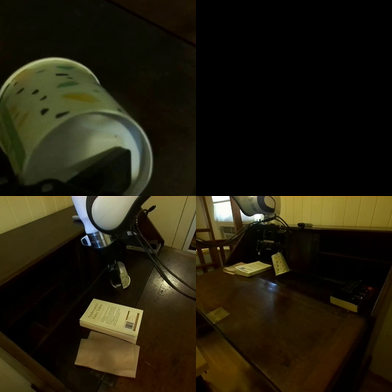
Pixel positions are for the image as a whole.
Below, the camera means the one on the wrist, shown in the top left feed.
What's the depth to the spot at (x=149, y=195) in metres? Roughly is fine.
0.09 metres

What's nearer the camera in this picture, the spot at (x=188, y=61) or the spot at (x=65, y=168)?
the spot at (x=65, y=168)

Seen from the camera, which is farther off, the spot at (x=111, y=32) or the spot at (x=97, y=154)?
the spot at (x=111, y=32)

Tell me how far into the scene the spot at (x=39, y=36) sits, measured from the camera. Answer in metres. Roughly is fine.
0.25 metres

